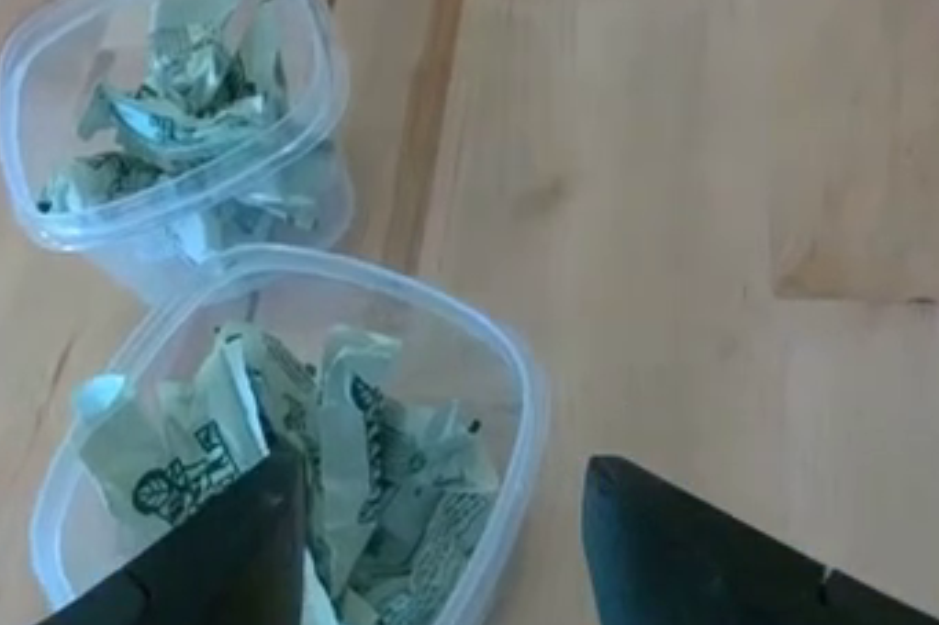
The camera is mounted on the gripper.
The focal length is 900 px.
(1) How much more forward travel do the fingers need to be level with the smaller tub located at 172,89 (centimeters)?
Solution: Something like 12.8 centimeters.
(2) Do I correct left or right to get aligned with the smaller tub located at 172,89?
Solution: Pretty sure it's left.
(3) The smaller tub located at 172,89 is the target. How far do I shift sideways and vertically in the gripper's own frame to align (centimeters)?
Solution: The gripper should go 5.8 centimeters to the left and 3.8 centimeters up.
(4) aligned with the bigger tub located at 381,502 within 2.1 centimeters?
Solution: Nope
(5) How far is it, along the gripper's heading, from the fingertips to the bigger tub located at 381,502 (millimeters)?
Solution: 53 millimeters or so.
